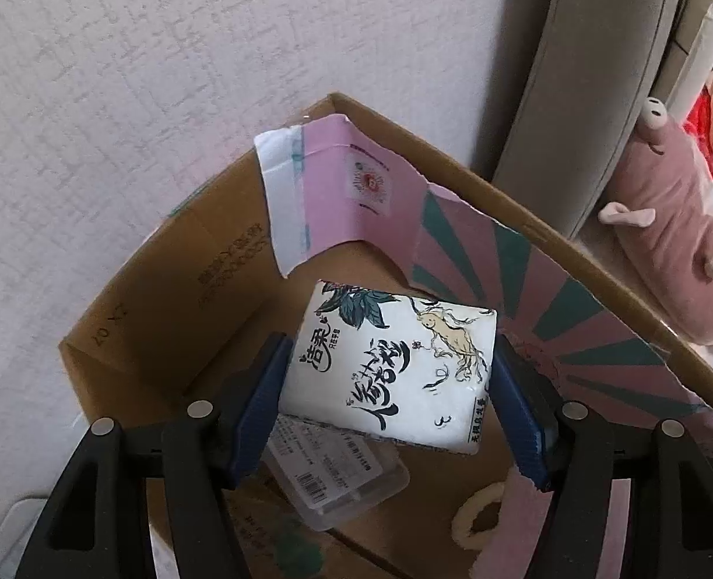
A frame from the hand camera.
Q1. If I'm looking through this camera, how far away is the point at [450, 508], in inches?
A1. approximately 6.8 inches

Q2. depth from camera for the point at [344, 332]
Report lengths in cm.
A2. approximately 10.9 centimeters

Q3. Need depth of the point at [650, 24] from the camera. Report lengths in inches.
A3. approximately 4.9 inches

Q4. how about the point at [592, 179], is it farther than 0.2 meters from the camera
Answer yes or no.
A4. yes

